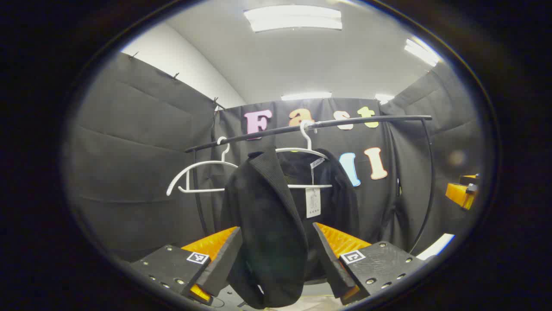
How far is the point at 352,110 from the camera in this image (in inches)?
43.26

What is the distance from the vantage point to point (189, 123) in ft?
3.299

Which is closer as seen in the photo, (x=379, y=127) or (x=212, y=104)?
(x=379, y=127)

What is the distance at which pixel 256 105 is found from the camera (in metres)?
1.374

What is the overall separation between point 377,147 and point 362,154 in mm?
174

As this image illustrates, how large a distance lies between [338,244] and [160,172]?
1032 millimetres

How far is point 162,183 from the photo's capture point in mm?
692

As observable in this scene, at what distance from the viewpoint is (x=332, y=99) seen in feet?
3.986

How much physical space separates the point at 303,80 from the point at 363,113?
1.821 metres

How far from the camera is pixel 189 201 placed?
2.866 ft

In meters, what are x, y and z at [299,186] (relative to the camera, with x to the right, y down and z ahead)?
(0.060, 0.084, 0.339)

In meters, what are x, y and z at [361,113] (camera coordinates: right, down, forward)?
(0.812, -0.471, 1.054)

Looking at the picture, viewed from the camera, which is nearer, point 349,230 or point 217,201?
point 349,230

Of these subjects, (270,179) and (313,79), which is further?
(313,79)

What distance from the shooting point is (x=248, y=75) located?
2.219 metres

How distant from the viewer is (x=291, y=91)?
2698mm

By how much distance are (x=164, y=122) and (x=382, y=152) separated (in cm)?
171.0
